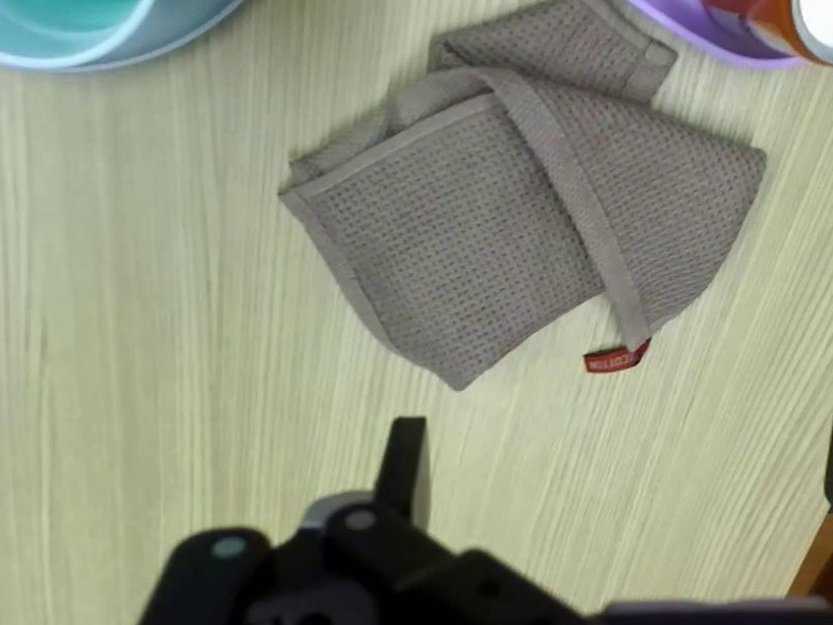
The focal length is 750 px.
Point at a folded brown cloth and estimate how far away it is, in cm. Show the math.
Position in the image: (523, 193)
Endpoints: (375, 338), (654, 98)
Apparent size = √((654 - 375)² + (338 - 98)²) = 368 px
Physical size ≈ 18.9 cm
Distance = focal length × physical size / apparent size = 750 × 18.9 / 368 = 38.5 cm
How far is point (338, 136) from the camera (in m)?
0.375
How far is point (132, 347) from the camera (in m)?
0.423
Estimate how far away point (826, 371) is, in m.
0.458
